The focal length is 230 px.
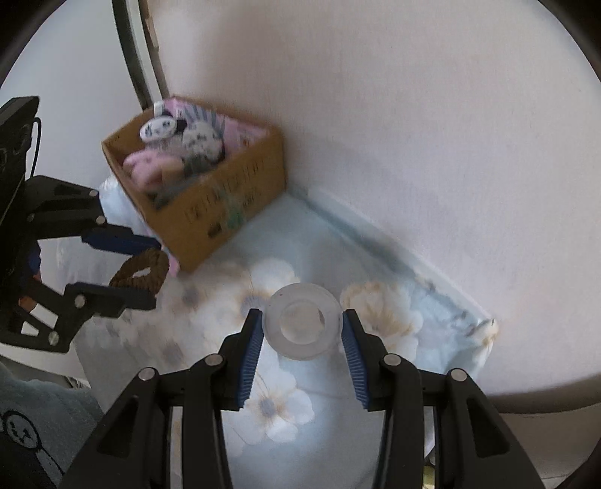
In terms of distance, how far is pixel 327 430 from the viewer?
166 mm

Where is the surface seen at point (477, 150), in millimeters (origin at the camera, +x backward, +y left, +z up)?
(-123, -136, 77)

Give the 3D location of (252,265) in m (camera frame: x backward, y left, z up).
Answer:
(-0.254, 0.052, -0.014)

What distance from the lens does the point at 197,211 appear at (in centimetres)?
20.2

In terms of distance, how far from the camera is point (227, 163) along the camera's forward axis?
0.20 meters

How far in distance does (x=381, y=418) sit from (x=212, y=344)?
18.3 cm

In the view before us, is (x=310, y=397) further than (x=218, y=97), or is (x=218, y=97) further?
(x=218, y=97)

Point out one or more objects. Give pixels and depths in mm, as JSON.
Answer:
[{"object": "translucent tape roll", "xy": [301, 321], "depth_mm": 118}, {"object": "wall", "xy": [413, 131], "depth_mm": 156}, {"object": "box", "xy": [225, 203], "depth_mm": 227}]

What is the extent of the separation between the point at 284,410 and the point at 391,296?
160 millimetres

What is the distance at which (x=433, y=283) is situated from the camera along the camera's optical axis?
0.755 ft

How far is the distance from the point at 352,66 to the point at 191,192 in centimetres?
17.8

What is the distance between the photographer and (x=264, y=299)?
23.4 cm

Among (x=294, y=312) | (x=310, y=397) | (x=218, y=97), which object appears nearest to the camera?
(x=294, y=312)

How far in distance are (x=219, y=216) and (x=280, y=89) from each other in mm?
154

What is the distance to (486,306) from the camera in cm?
19.3

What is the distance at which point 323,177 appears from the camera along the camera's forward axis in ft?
0.86

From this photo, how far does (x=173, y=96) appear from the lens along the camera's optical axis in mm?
325

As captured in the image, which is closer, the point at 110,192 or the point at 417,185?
the point at 417,185
